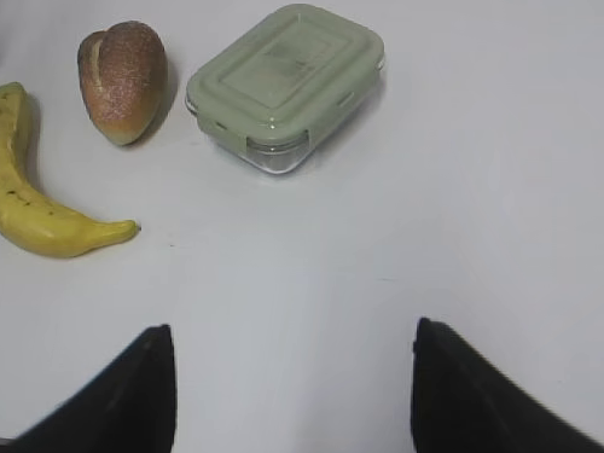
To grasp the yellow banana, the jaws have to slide left.
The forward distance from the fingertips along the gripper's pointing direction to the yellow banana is 26.8 cm.
